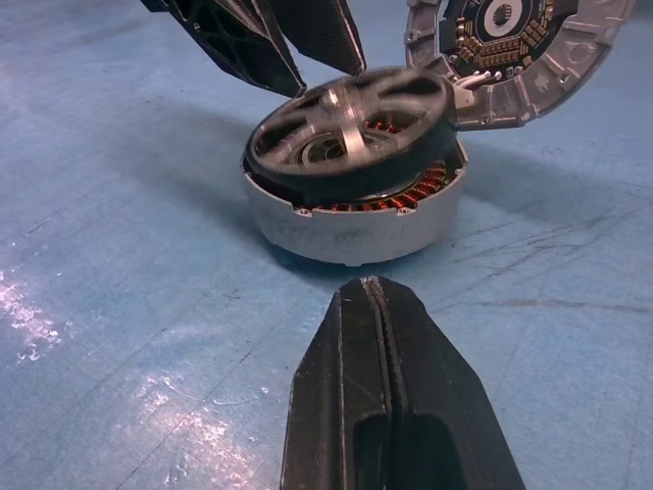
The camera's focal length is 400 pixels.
- point (x=286, y=137) depth: 17.4 cm.
- point (x=205, y=138) z-depth: 25.8 cm.
- the housing at (x=351, y=219) distance from viewpoint: 14.1 cm.
- depth to point (x=384, y=427): 6.1 cm.
- point (x=556, y=375) distance from lens: 13.2 cm.
- point (x=296, y=435) distance to camera: 6.0 cm.
- point (x=556, y=375) ↔ the housing at (x=351, y=219) distance: 8.4 cm.
- measured depth of point (x=522, y=263): 16.8 cm.
